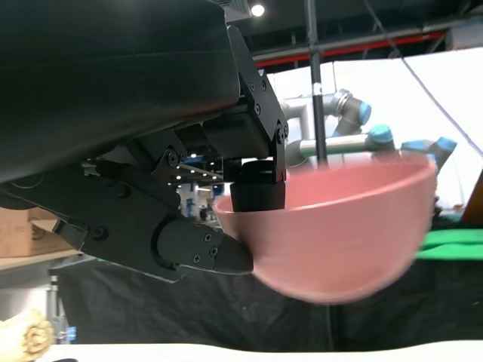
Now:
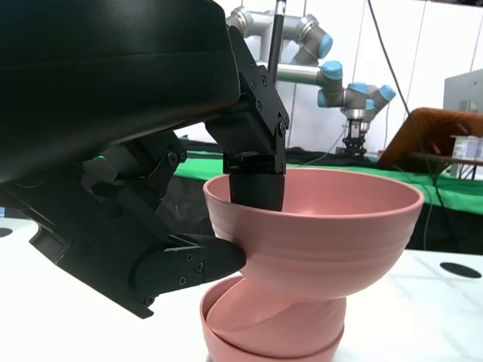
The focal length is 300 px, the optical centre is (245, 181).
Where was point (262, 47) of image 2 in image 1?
[302, 126]
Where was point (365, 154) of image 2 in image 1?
[442, 213]
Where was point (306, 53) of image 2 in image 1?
[346, 123]
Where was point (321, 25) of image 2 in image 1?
[354, 96]
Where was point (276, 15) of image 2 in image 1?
[314, 96]
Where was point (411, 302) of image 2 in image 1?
out of view
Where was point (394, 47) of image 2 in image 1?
[436, 98]
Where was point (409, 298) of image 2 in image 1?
out of view
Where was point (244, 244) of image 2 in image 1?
moved
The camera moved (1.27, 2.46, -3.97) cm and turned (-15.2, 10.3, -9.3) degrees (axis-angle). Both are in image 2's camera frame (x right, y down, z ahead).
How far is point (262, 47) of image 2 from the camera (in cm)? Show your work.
In image 1: (302, 126)
Lens distortion: small
With the camera's turn undone = (302, 126) rotated by (15.2, -10.3, 9.3) degrees = (265, 46)
Parallax in x = 265 - 262 = 3 px, too small to triangulate
Estimated depth ~ 163.3 cm
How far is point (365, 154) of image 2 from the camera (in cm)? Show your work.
In image 1: (442, 213)
Lens distortion: small
With the camera's turn undone = (442, 213) rotated by (15.2, -10.3, 9.3) degrees = (371, 158)
Parallax in x = 371 - 365 = 6 px, too small to triangulate
Estimated depth ~ 140.1 cm
